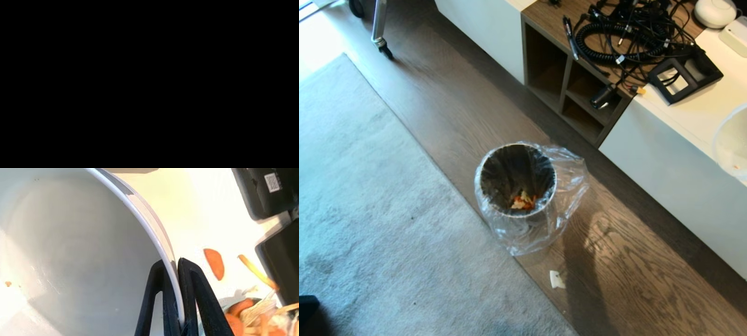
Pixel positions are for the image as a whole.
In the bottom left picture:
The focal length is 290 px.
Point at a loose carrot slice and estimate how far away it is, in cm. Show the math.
Pixel: (215, 264)
Edges: (209, 248), (223, 276)
Apparent size = sqrt((223 - 209)^2 + (276 - 248)^2) = 31 px
Physical size ≈ 4.1 cm
Distance = focal length * physical size / apparent size = 290 * 4.1 / 31 = 38.4 cm
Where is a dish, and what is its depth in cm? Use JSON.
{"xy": [21, 271], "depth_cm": 17.6}
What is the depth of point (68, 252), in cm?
17.0
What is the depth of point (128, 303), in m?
0.172
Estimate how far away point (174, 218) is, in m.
0.357
